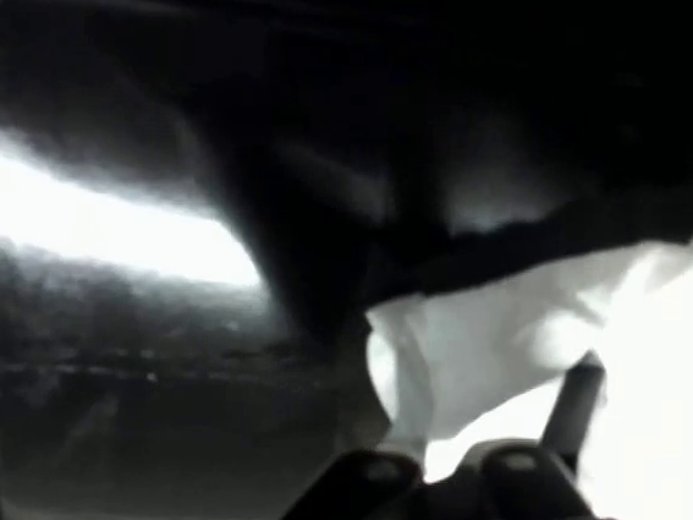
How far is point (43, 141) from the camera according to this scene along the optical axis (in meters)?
0.13

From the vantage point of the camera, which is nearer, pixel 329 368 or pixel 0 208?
pixel 0 208

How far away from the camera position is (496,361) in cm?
14.7

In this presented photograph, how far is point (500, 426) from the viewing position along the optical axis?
0.480 ft

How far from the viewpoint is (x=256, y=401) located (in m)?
0.16

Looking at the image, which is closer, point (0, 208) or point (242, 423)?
point (0, 208)

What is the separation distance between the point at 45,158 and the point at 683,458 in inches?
4.69

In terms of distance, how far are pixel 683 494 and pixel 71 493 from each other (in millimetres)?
114

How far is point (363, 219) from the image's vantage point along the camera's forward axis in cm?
14.5

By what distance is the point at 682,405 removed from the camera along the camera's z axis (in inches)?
6.10

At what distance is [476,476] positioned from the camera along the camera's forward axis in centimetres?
12.1

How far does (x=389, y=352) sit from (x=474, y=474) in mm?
36

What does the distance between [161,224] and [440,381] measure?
0.05 meters

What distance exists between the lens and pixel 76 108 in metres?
0.13

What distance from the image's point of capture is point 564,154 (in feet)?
0.47

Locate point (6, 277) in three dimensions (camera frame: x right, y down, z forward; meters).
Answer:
(-0.049, 0.003, 0.144)

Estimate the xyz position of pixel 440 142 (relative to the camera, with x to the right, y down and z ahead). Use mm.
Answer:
(15, -18, 139)

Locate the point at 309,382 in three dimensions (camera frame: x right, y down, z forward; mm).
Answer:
(-6, 22, 161)

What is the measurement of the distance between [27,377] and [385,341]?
5.7 centimetres

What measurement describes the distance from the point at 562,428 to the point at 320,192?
5.2cm
